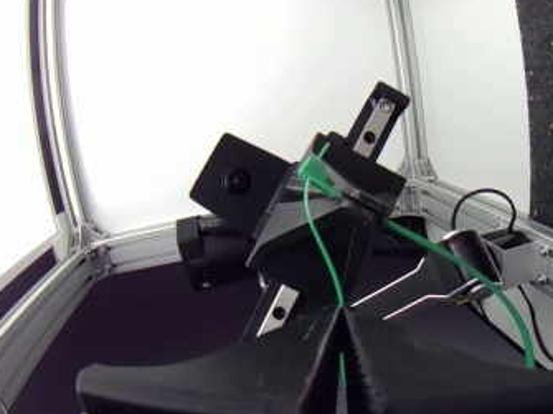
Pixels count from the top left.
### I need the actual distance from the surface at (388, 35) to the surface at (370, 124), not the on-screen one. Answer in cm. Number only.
66

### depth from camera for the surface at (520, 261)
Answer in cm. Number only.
39

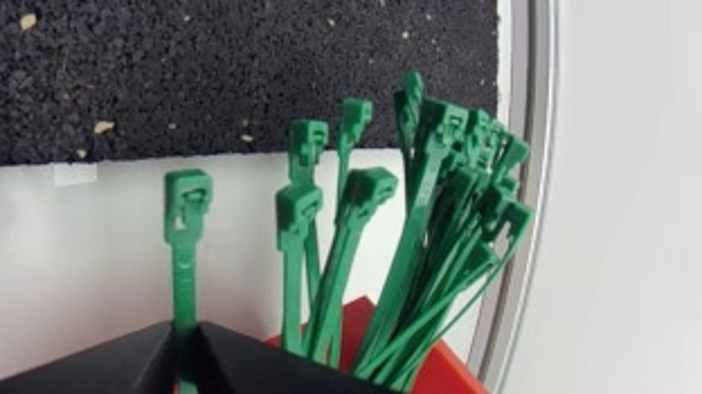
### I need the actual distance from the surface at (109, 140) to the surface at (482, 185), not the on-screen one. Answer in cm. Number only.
11

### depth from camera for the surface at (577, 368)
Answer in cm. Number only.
47

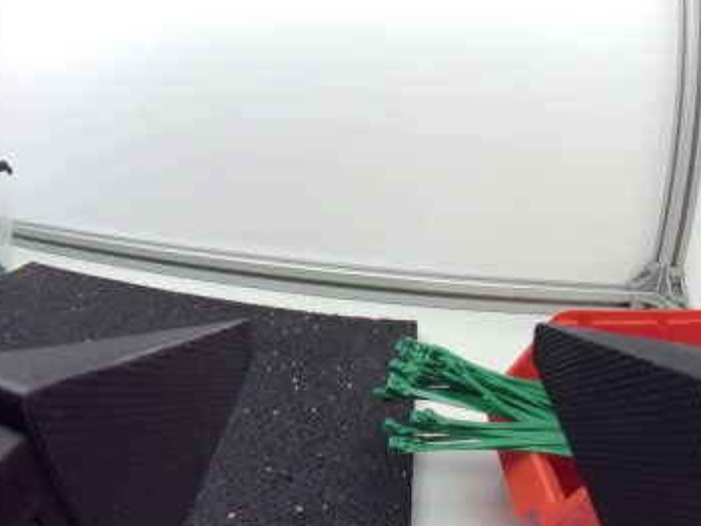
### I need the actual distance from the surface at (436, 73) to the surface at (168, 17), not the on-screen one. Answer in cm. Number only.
42

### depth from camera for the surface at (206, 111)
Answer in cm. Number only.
62

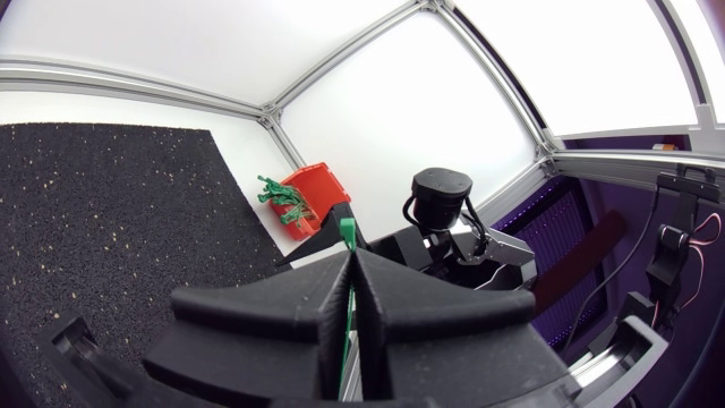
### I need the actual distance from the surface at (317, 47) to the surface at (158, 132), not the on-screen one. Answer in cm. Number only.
56

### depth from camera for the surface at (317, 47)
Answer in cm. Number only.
73

